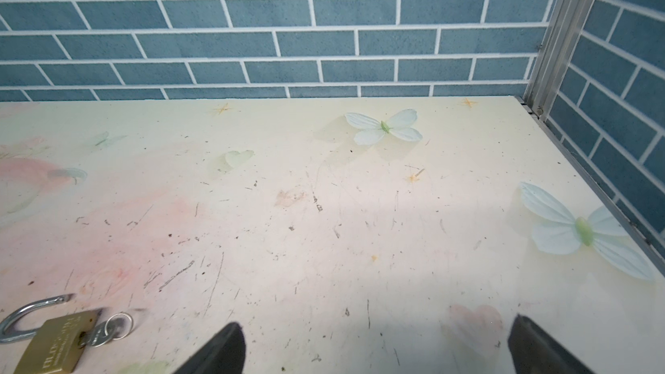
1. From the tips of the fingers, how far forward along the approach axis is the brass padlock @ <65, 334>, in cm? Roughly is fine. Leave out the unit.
5
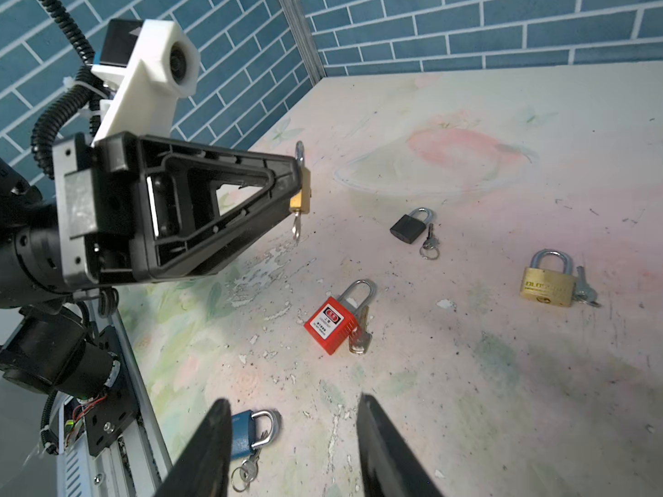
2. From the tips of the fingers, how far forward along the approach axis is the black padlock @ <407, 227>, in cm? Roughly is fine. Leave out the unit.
28
